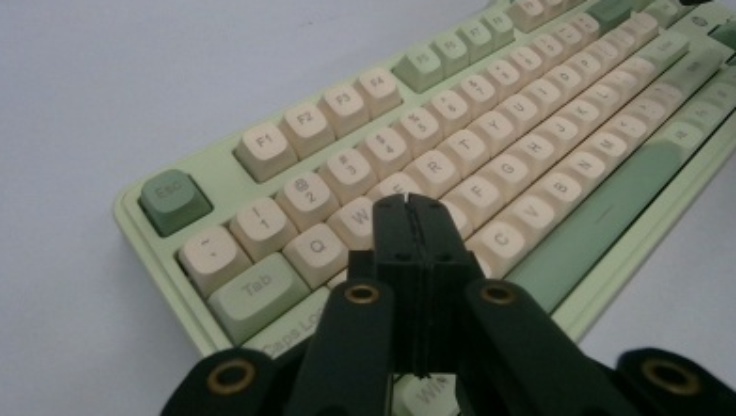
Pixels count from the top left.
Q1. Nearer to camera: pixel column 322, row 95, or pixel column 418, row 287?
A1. pixel column 418, row 287

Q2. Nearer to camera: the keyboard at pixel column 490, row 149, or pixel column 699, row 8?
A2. the keyboard at pixel column 490, row 149

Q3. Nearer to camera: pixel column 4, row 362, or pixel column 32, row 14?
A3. pixel column 4, row 362

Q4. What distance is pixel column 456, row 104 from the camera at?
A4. 17.8 cm

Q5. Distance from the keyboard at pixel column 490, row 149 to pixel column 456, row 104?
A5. 2.5 cm

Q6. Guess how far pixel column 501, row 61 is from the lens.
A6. 19.8 cm

